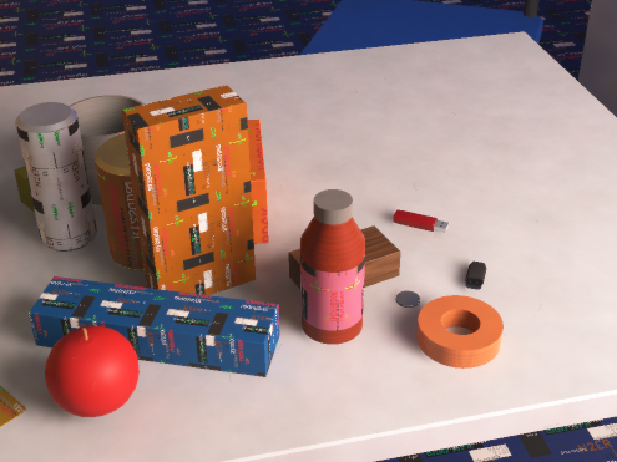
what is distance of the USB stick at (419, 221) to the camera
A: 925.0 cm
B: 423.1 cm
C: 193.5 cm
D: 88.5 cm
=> D
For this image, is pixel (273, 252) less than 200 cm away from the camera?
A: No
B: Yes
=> B
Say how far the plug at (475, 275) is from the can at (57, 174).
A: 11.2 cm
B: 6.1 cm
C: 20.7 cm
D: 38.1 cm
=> D
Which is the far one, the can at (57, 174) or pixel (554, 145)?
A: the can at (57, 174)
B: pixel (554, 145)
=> B
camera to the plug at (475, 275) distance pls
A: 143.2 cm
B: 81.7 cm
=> B
